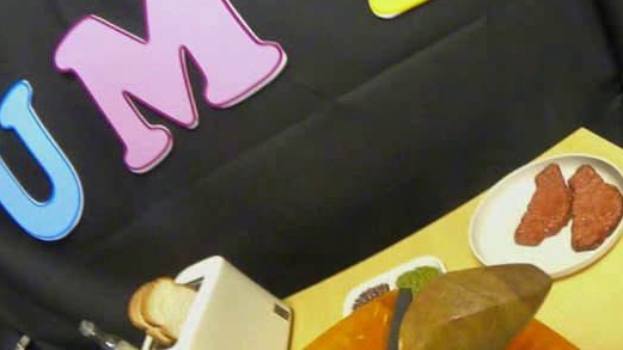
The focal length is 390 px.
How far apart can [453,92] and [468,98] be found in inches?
1.20

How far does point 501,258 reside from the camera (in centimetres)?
39.9

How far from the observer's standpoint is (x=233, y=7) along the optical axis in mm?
545

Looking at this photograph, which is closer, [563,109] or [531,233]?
[531,233]

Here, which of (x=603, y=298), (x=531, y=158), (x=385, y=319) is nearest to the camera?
(x=385, y=319)

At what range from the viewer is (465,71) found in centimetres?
58.3

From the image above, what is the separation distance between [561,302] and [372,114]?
0.430 m

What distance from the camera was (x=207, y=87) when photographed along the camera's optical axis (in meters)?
0.592

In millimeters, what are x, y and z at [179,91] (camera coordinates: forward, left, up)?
(593, 224, 143)

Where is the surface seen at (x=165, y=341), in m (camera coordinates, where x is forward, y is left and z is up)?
(0.429, 0.207, -0.244)

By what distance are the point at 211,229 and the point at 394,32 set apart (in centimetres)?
50.5

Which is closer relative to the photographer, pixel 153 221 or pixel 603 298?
pixel 603 298

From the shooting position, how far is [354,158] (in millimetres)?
639

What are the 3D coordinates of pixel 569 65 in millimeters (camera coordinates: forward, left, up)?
(574, -483, 232)

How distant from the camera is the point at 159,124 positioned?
61.5 centimetres

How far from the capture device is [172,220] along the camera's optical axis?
683 mm

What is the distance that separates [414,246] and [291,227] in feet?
0.782

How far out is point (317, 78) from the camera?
1.931 feet

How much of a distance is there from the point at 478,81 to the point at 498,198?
0.255m

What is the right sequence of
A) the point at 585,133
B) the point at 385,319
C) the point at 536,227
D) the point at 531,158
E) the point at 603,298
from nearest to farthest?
the point at 385,319 < the point at 603,298 < the point at 536,227 < the point at 585,133 < the point at 531,158

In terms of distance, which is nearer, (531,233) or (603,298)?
(603,298)

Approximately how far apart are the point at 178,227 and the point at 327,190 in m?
0.296

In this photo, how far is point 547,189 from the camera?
41.5 cm
